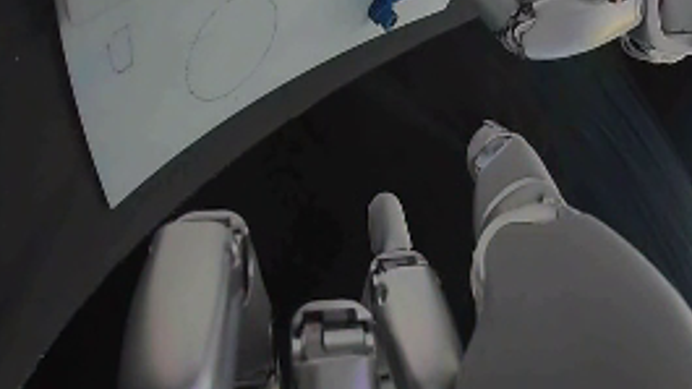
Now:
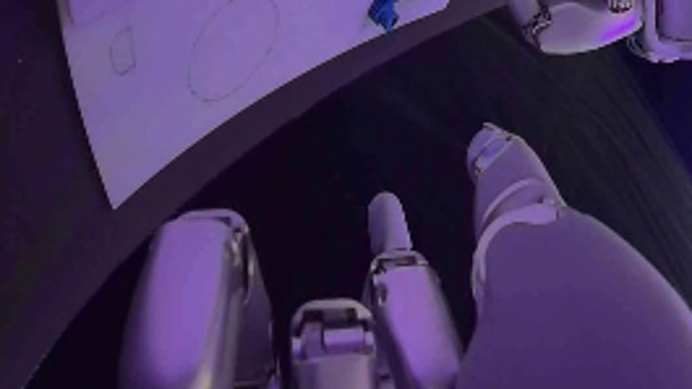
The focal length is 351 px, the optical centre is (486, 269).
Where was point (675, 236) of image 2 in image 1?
[675, 239]
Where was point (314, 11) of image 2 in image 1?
[313, 10]
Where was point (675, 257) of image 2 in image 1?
[675, 260]
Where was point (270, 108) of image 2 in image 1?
[269, 107]
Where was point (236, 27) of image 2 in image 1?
[234, 25]
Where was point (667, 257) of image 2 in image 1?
[667, 260]
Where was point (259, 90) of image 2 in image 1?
[258, 89]
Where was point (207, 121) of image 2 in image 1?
[205, 120]
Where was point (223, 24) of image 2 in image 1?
[221, 23]
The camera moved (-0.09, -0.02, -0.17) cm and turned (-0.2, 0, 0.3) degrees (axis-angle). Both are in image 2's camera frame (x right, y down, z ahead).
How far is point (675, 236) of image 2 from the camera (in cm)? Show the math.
In image 1: (675, 239)
Lens distortion: too large to triangulate
Estimated depth ≈ 219.6 cm
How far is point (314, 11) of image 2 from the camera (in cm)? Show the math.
In image 1: (313, 10)
Lens distortion: too large to triangulate
Estimated depth ≈ 20.4 cm
